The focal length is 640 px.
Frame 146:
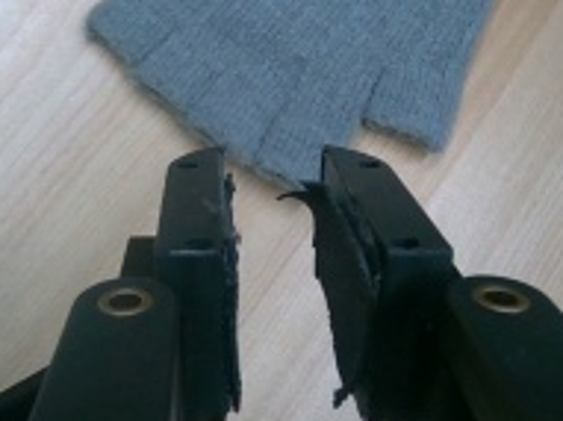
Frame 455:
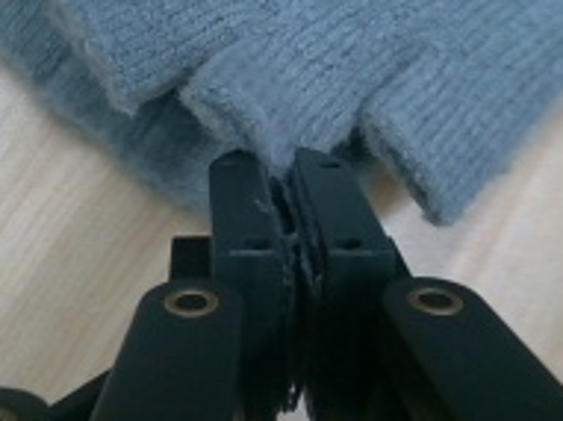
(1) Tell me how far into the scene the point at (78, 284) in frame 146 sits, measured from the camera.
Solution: 18.0 cm from the camera.
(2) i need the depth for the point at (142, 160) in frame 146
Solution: The depth is 19.4 cm.
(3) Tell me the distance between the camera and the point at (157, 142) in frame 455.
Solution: It's about 12.5 cm away.
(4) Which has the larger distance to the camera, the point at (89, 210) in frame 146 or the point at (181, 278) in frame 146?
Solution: The point at (89, 210) in frame 146, I'd say.
